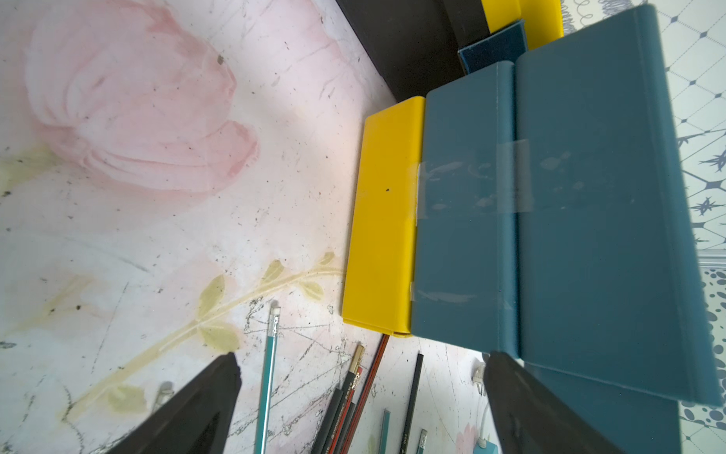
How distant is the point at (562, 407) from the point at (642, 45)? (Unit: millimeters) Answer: 196 mm.
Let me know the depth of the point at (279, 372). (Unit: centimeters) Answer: 20.8 cm.
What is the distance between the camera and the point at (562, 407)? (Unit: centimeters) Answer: 6.9 cm.
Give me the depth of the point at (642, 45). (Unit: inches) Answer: 5.9 in.
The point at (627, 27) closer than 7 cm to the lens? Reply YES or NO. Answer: NO.
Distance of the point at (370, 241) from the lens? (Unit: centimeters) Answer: 24.4 cm.
